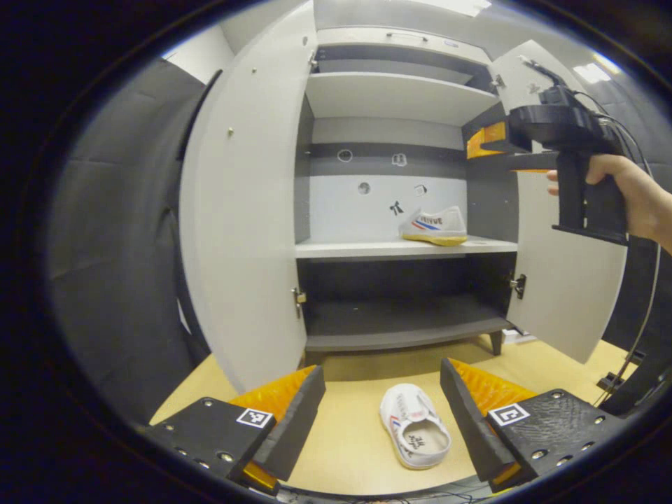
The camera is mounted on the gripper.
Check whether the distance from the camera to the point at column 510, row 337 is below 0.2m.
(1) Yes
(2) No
(2)
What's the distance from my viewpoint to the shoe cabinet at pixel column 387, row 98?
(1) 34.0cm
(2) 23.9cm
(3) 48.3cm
(3)
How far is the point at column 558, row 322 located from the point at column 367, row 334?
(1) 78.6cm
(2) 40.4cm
(2)
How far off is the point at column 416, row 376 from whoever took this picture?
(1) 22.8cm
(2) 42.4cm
(2)
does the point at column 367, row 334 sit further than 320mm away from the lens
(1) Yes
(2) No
(1)
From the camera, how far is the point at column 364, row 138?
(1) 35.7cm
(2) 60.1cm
(2)
